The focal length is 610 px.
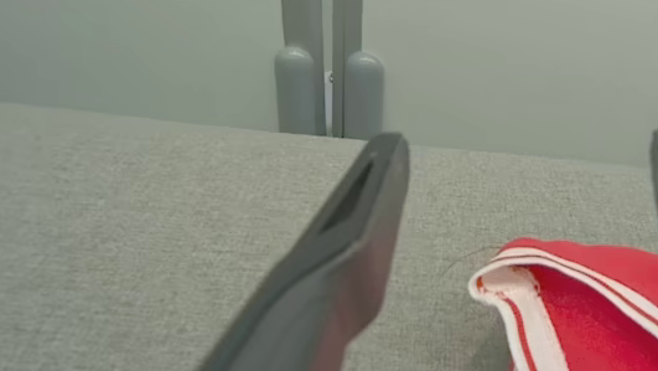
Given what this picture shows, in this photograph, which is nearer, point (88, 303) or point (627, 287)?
point (627, 287)

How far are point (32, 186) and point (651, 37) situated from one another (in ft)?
1.691

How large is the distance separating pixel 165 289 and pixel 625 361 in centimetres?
18.3

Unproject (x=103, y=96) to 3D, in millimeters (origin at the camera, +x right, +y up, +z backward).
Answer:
(-230, 97, -722)

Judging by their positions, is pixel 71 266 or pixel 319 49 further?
pixel 319 49

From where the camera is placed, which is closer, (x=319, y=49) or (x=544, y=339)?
(x=544, y=339)

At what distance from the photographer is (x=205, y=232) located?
0.308 meters

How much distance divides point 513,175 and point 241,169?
148mm

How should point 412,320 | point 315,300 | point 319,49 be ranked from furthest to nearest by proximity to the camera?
point 319,49, point 412,320, point 315,300

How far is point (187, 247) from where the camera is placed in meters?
0.300

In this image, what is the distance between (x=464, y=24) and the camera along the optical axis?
584 mm

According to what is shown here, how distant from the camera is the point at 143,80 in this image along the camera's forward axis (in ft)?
2.298

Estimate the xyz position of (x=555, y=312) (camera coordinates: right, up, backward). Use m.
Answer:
(0.075, -0.044, -0.202)

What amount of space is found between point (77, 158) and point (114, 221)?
60 mm

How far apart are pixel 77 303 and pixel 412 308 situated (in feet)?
0.424

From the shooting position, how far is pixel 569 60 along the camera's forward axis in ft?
1.906

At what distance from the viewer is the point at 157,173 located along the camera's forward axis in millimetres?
343

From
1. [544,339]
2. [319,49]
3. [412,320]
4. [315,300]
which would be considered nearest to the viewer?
[315,300]

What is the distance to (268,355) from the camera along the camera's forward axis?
76 mm

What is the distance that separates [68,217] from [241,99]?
400 mm

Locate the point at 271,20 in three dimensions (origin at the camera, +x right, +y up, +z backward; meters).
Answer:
(-0.056, 0.163, -0.628)

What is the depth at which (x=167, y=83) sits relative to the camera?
2.291ft

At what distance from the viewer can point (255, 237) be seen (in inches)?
11.96
